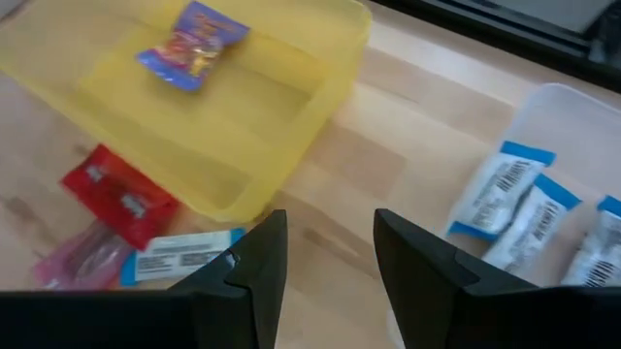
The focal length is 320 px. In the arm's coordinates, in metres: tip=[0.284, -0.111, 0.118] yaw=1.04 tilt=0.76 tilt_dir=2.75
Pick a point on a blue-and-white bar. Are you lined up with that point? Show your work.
Blue-and-white bar: pixel (179, 254)
Where the gripper would land if lowered vertically: (348, 267)
Gap right in the picture ≈ -0.119 m
Gap up in the picture ≈ 0.008 m
Picture right, in the arm's axes = (cos(yaw), sin(yaw)) = (cos(1.04), sin(1.04)) = (0.506, 0.862)
Picture up, in the arm's axes = (-sin(yaw), cos(yaw)) = (-0.862, 0.506)
Move = gap right × picture right + gap up × picture up = -0.119 × (0.506, 0.862) + 0.008 × (-0.862, 0.506) = (-0.067, -0.099) m
New position = tip + move = (0.284, -0.111) + (-0.067, -0.099) = (0.217, -0.210) m
Distance to move = √((-0.067)² + (-0.099)²) = 0.120 m
Lined up (within 0.02 m)? 0.120 ≥ 0.02, so no
